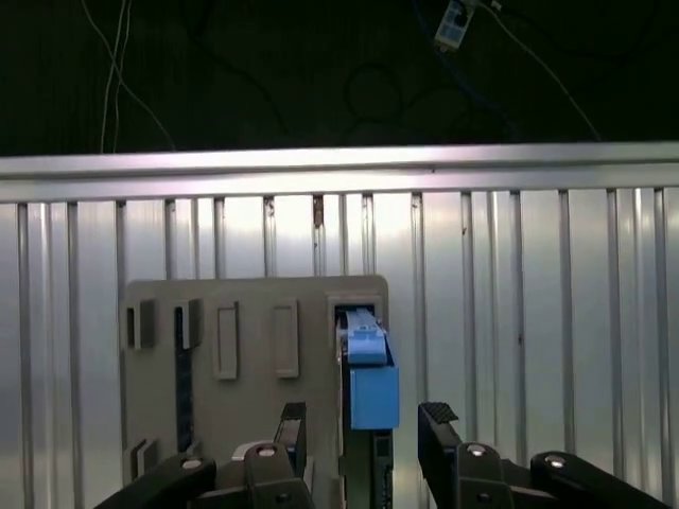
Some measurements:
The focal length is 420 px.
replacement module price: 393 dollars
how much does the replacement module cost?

393 dollars

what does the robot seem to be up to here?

it seems to be working with a part that sits in a slotted panel.

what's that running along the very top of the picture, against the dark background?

some loose cables

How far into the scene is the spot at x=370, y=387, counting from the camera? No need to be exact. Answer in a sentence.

The spot at x=370, y=387 sits 18 cm from the camera.

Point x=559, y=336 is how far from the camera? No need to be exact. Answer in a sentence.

Point x=559, y=336 appears at a camera distance of 34 cm.

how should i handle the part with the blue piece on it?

gently, without forcing or bending it

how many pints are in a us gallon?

8 pints

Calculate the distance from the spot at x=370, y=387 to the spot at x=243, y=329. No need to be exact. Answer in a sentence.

Going straight from the spot at x=370, y=387 to the spot at x=243, y=329 covers 17 cm.

